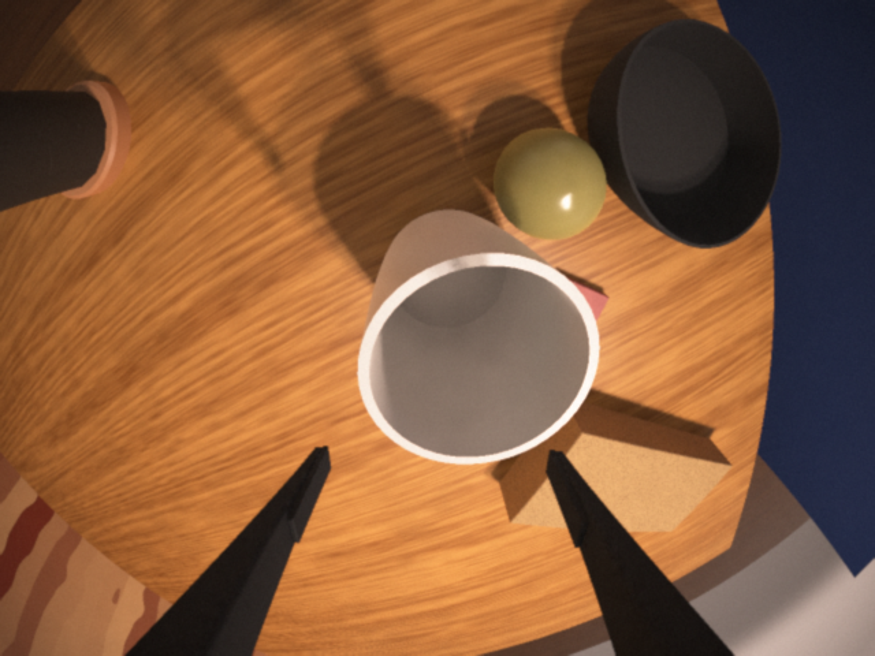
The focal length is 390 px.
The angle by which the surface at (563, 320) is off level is 90°.
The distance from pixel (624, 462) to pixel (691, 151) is 26.0 cm.
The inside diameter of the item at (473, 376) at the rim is 8.9 cm.
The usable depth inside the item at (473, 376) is 12.5 cm.
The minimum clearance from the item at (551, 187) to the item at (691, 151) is 0.7 cm.
